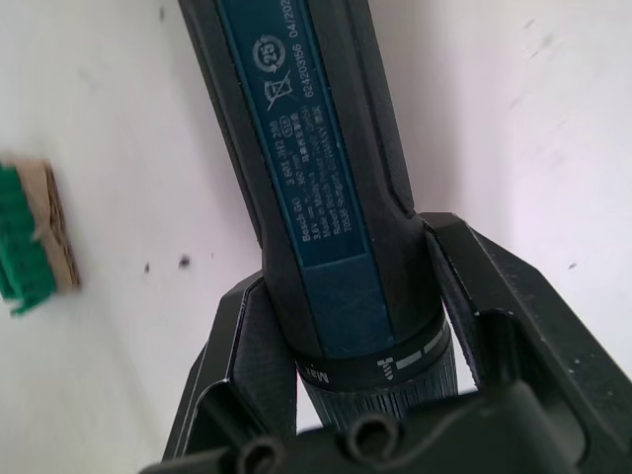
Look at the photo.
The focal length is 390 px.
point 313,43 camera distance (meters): 0.06
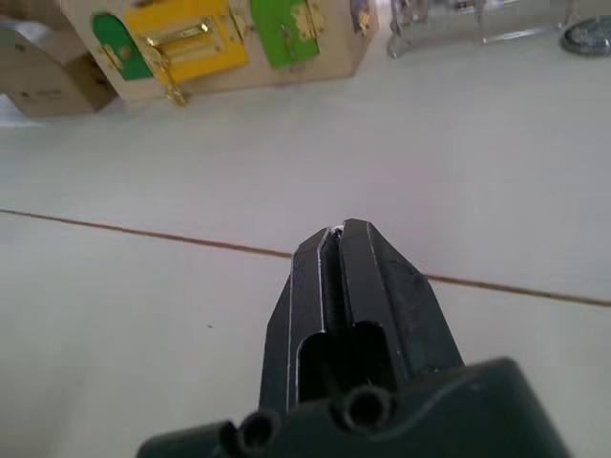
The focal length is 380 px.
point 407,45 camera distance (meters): 0.35
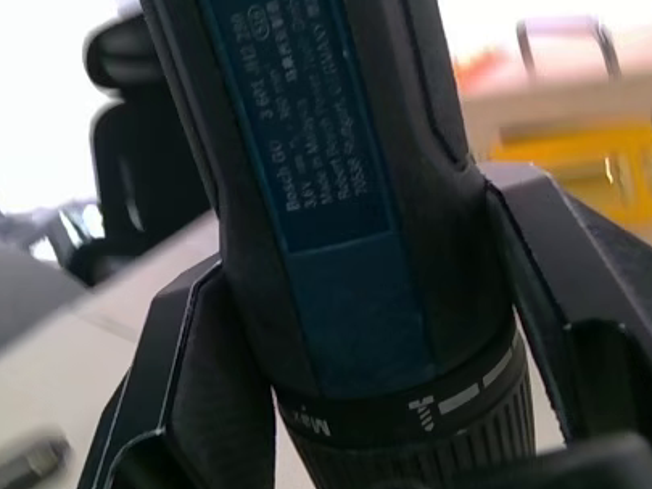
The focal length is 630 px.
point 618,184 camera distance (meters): 0.38
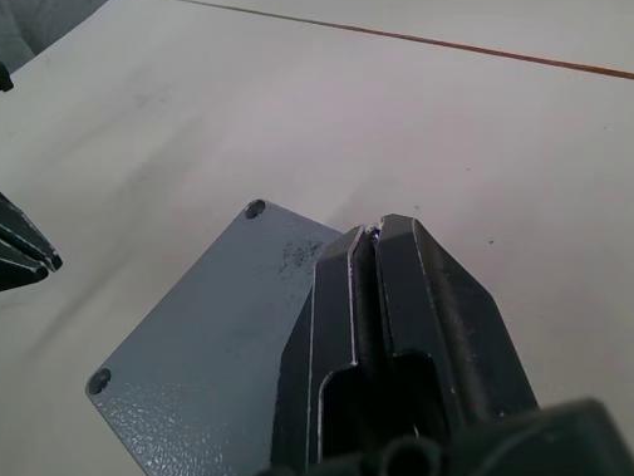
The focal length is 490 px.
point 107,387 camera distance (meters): 0.12
